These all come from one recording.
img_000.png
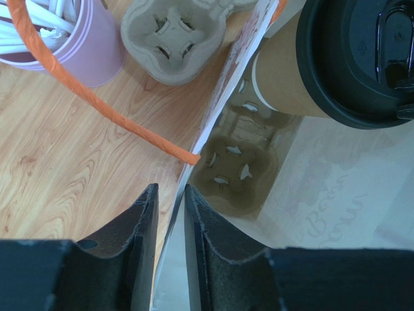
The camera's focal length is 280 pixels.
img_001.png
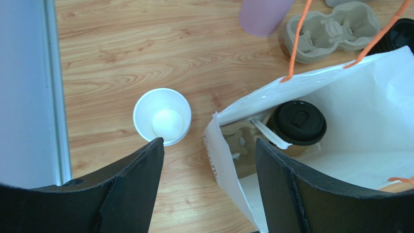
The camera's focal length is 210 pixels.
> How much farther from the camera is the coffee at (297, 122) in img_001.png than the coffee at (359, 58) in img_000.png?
22 cm.
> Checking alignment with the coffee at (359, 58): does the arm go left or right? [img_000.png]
Right.
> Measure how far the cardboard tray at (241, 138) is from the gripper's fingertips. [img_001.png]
30 cm.
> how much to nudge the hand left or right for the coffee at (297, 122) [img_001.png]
Right 15 cm.
